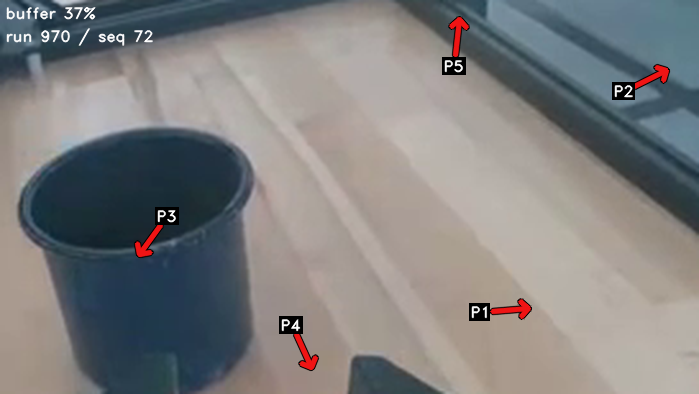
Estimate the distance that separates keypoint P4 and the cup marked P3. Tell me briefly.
Close to 110 millimeters.

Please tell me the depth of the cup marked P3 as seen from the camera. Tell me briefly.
It's about 310 millimeters away.

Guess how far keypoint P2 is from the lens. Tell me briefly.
Approximately 2644 millimeters.

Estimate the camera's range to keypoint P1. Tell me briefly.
416 millimeters.

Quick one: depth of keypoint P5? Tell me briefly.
Close to 677 millimeters.

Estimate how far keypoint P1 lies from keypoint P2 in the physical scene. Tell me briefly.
That's roughly 2402 millimeters.

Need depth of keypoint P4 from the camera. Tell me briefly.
Approximately 381 millimeters.

